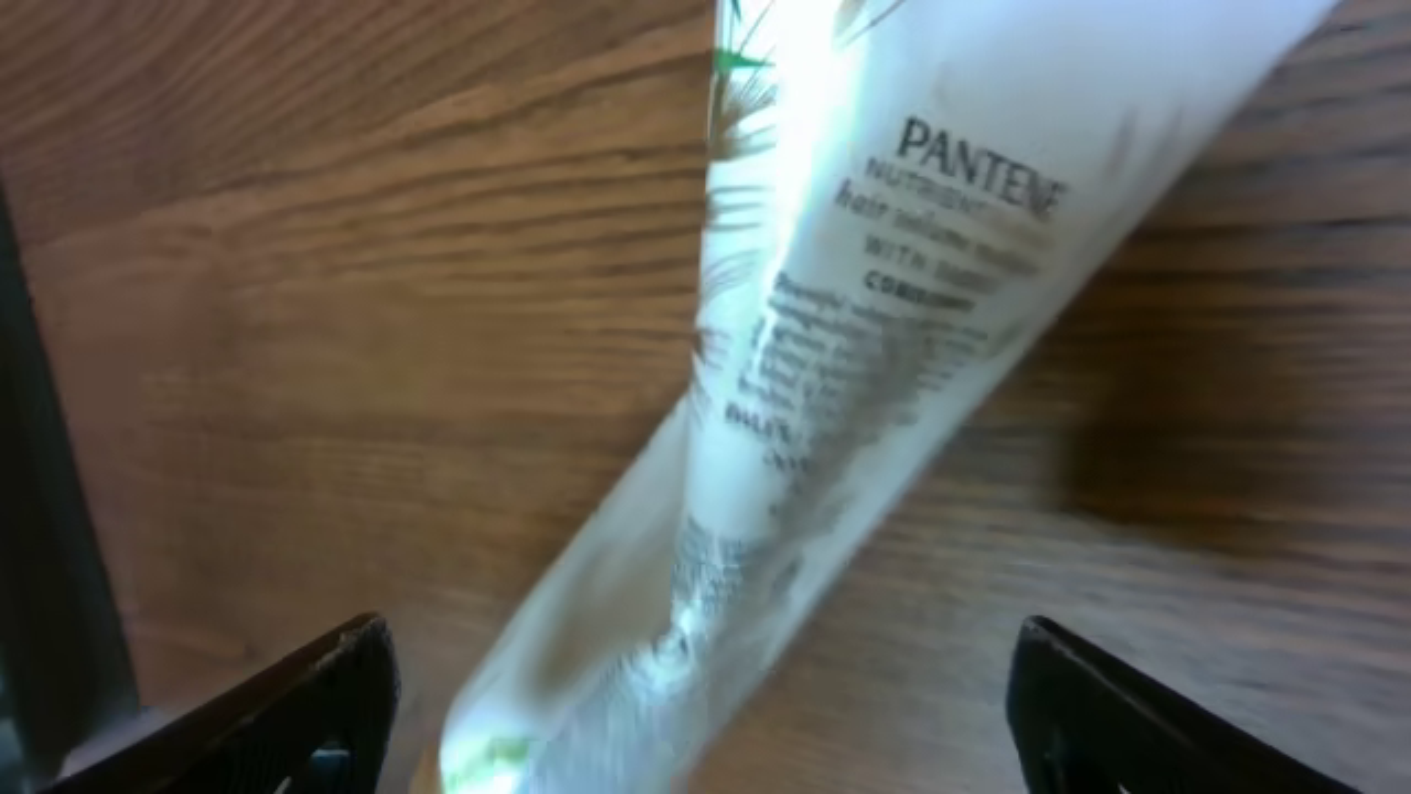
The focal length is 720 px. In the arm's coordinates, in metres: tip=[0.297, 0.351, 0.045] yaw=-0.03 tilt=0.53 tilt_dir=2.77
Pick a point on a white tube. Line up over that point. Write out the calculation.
White tube: at (957, 135)
Going straight down, the gripper lands at: (715, 637)
Offset right in the picture ≈ 0.026 m
Offset up in the picture ≈ 0.066 m
Picture right, in the arm's axes = (cos(yaw), sin(yaw)) = (cos(-0.03), sin(-0.03)) = (1.000, -0.030)
Picture up, in the arm's axes = (-sin(yaw), cos(yaw)) = (0.030, 1.000)
Move = offset right × picture right + offset up × picture up = 0.026 × (1.000, -0.030) + 0.066 × (0.030, 1.000) = (0.028, 0.065) m
New position = tip + move = (0.297, 0.351) + (0.028, 0.065) = (0.325, 0.416) m
Length of the move = √(0.028² + 0.065²) = 0.071 m
Lined up to begin with (within 0.02 m)? 0.071 ≥ 0.02, so no
